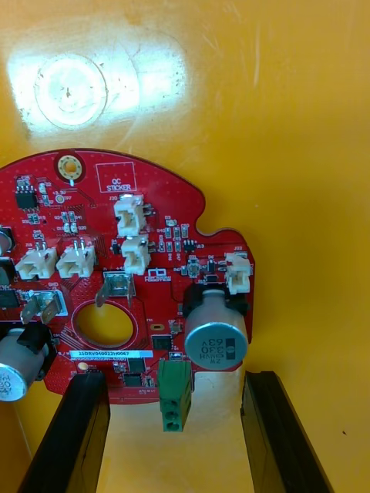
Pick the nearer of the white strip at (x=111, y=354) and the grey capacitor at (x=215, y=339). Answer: Going with the grey capacitor.
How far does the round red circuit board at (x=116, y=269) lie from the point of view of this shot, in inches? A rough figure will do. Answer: Roughly 3 inches from the viewpoint.
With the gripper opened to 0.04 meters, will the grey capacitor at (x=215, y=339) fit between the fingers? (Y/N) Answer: Y
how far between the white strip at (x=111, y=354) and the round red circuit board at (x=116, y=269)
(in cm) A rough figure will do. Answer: Roughly 3 centimeters.
